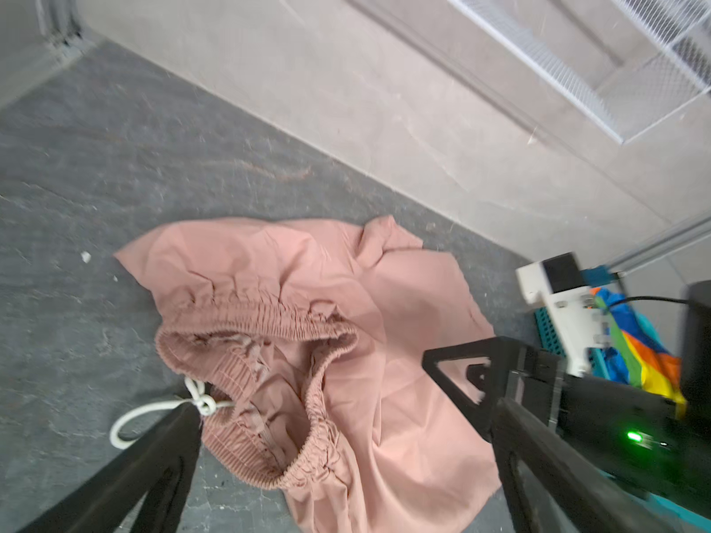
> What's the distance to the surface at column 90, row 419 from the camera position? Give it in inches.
Approximately 9.2 in.
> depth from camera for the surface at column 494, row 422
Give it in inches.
Approximately 3.7 in.
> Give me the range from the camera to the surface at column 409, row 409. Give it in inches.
Approximately 14.0 in.
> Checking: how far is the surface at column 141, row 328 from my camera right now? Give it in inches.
Approximately 11.0 in.
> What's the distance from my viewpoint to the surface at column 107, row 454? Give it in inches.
Approximately 9.1 in.
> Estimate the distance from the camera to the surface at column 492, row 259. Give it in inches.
Approximately 26.3 in.
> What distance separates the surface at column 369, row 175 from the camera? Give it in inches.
Approximately 23.1 in.
